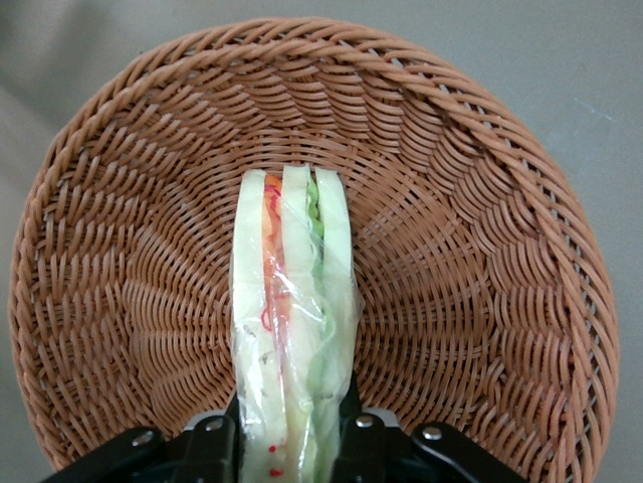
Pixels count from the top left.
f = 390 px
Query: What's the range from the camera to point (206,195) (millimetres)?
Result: 226
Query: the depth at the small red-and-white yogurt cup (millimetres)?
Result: small red-and-white yogurt cup not visible
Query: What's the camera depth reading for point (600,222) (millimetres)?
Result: 198
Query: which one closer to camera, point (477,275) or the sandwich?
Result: sandwich
